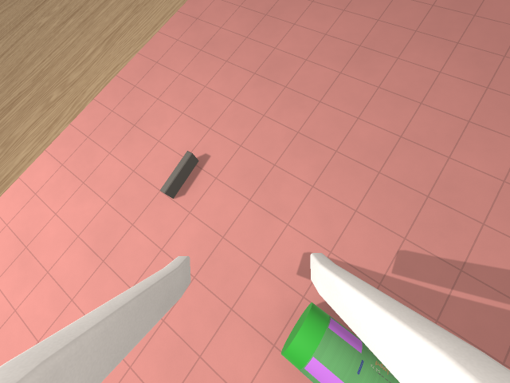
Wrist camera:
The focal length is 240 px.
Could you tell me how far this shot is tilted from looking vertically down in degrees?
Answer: 21 deg.
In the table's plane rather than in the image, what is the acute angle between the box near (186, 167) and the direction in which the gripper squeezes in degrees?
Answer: 58 deg.
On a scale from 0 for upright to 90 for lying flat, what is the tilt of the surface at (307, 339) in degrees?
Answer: 87 deg.
